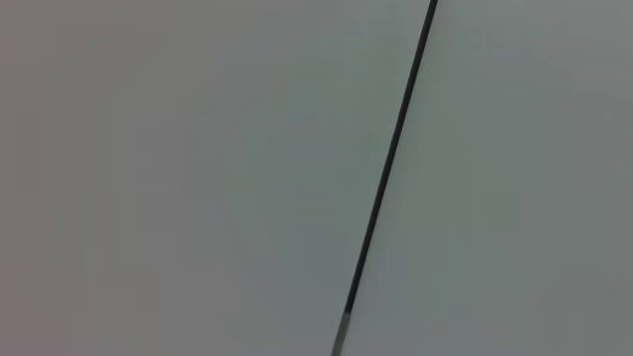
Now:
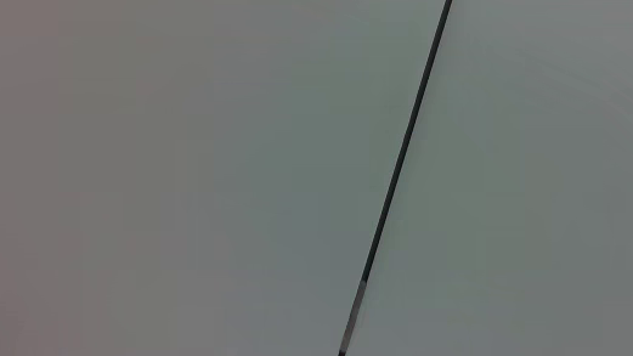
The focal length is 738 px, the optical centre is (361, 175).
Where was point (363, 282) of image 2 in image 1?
[348, 313]
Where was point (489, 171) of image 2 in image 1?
[491, 177]
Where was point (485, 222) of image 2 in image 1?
[489, 237]
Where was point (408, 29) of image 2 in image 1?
[393, 12]
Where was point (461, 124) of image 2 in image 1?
[457, 122]
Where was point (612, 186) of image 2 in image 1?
out of view
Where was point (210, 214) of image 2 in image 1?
[162, 236]
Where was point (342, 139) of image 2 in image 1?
[317, 143]
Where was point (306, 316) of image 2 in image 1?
[280, 355]
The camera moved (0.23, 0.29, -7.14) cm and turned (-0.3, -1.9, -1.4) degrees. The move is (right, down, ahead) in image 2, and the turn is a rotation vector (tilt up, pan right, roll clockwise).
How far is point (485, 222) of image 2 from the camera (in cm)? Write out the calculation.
Same point in image 1: (489, 237)
Lens distortion: small
Without the rotation = (489, 237) rotated by (0.3, 1.9, 1.4) degrees = (513, 237)
Shift in x = 513 − 485 = 28 px
Pixels from centre = 513 − 361 = 152 px
Depth = (focal length × move right − pixels from centre × move ahead) / shift = (738 × 0.23 − 152 × (-7.14)) / 28 = (169.74 − (-1085.28)) / 28 = 1255.02 / 28 = 44.8 cm
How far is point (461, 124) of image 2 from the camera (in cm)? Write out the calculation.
Same point in image 1: (457, 122)
Lens distortion: small
Without the rotation = (457, 122) rotated by (0.3, 1.9, 1.4) degrees = (483, 121)
Shift in x = 483 − 461 = 22 px
Pixels from centre = 483 − 361 = 122 px
Depth = (focal length × move right − pixels from centre × move ahead) / shift = (738 × 0.23 − 122 × (-7.14)) / 22 = (169.74 − (-871.08)) / 22 = 1040.82 / 22 = 47.3 cm
